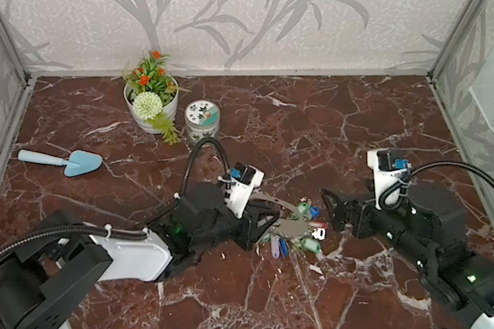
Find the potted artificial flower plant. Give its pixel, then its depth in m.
(150, 92), 0.989 m
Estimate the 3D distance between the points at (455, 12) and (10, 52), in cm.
119.0
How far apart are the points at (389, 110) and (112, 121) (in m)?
0.736
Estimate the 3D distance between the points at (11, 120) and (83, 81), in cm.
22.0
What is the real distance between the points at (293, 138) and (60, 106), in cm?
62.5
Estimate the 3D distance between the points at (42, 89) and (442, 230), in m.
1.034
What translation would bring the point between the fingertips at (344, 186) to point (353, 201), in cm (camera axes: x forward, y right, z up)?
-9.6, -1.4, -0.8
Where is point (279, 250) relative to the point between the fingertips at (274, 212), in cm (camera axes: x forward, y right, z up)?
4.5, 1.6, -8.8
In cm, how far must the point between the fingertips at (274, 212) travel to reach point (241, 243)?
10.5
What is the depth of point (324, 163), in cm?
105.7
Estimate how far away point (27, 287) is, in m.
0.484
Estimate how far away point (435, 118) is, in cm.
115.2
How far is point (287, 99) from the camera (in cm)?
118.3
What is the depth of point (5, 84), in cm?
121.7
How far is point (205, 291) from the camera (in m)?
0.858
